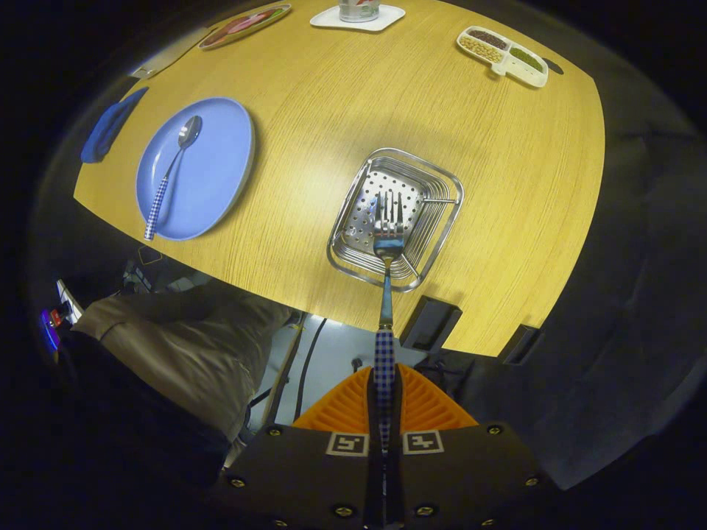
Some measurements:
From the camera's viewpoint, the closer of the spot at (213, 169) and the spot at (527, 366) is the spot at (213, 169).
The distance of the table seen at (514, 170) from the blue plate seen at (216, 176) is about 369 mm.
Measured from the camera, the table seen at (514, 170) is 233 mm away.
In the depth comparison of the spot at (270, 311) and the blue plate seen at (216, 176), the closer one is the blue plate seen at (216, 176).
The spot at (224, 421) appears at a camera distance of 240 mm.
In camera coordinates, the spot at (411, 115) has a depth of 225 mm.
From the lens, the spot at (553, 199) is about 237 mm away.
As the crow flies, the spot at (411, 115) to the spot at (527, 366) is 657 mm.
